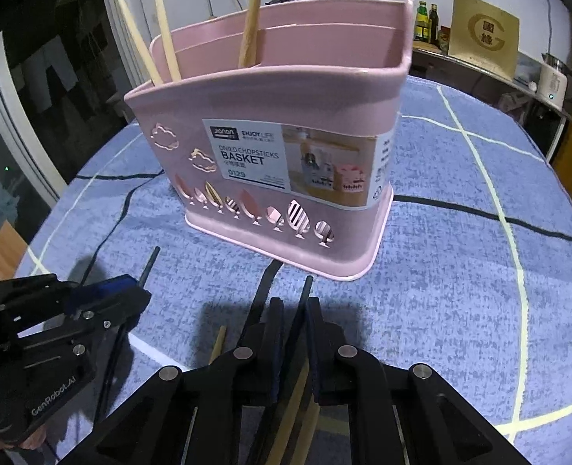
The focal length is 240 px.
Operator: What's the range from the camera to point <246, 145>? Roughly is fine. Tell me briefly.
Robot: 9 centimeters.
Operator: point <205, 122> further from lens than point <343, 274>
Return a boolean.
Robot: False
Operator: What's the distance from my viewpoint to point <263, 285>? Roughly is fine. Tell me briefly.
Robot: Estimated at 14 centimeters.
